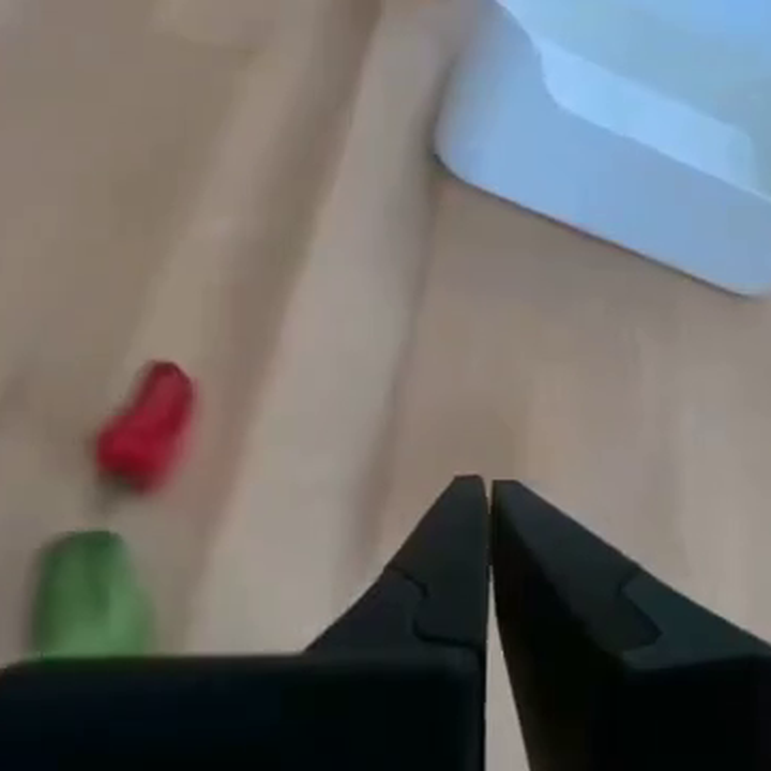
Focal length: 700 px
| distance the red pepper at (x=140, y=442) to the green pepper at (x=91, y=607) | 0.045m |
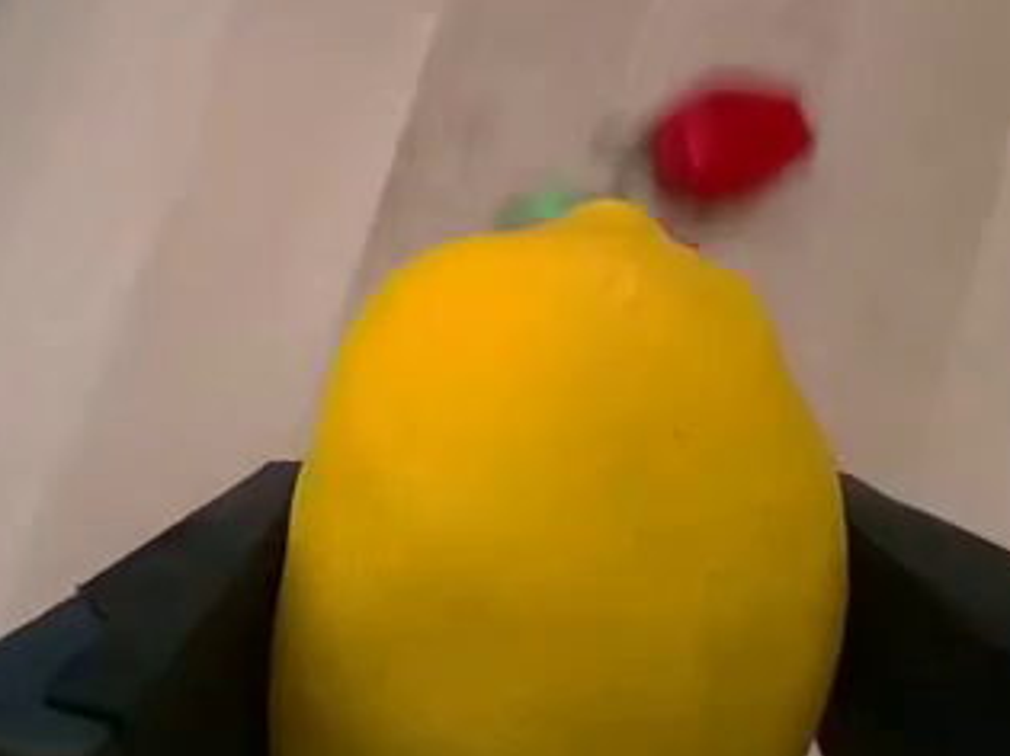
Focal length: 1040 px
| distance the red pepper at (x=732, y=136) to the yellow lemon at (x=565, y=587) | 0.181m |
